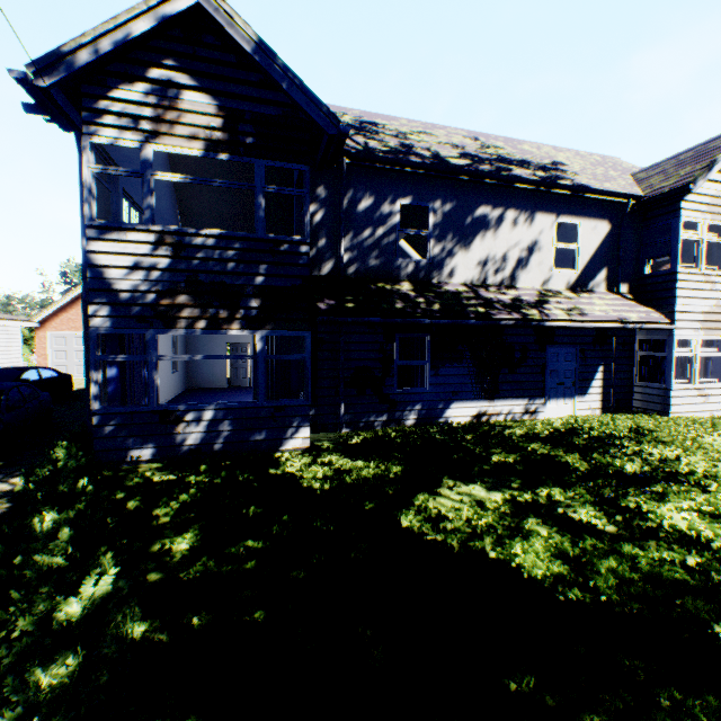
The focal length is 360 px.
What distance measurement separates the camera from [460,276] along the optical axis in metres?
10.1

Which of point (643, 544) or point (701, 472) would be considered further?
point (701, 472)

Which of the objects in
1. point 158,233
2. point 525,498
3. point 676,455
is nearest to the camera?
point 525,498

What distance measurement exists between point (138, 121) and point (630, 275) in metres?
14.0

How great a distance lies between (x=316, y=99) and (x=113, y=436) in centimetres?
765

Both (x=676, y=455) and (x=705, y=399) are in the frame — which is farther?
(x=705, y=399)

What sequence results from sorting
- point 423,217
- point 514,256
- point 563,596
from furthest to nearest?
point 423,217
point 514,256
point 563,596

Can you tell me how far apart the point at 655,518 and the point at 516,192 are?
8779 millimetres

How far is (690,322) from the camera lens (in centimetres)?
1095

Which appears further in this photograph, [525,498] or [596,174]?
[596,174]

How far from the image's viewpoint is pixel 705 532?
5191 millimetres

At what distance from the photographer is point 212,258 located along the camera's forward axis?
7266 mm

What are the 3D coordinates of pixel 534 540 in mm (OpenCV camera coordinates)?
(2303, 2377, 4770)

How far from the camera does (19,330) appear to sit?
20969 millimetres

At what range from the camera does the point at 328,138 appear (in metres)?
7.40

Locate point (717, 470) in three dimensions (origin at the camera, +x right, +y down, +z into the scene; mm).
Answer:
(7290, 2246, 7371)

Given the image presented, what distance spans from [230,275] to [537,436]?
817 cm

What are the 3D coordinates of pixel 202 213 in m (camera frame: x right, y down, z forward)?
(-7.16, -6.65, 16.30)

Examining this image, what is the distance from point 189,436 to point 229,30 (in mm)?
7732

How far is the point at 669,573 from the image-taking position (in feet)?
13.6

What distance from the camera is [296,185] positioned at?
8.62m

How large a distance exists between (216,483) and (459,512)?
3955mm

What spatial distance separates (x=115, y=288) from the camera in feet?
22.4
